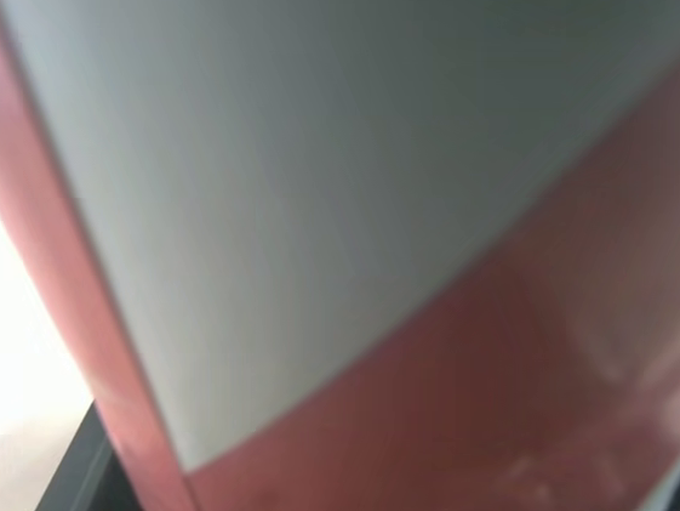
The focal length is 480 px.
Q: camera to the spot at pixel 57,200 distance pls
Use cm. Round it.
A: 5 cm
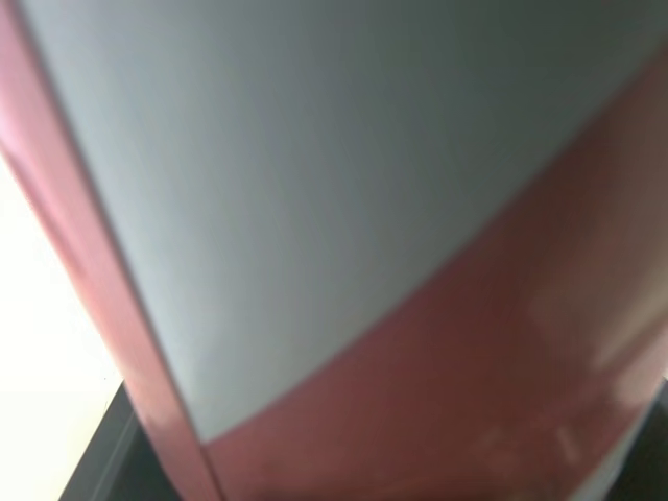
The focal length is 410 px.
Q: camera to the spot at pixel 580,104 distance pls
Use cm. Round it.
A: 4 cm
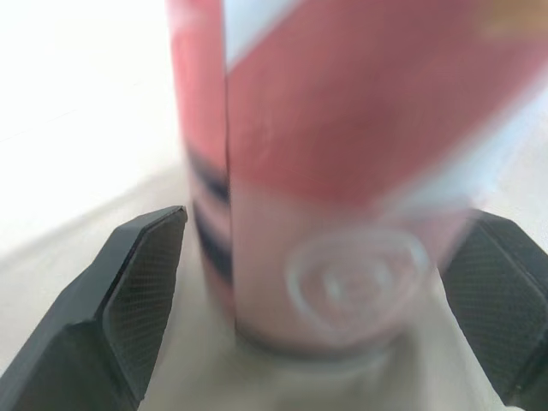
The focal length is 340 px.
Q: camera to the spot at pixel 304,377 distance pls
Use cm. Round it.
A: 8 cm
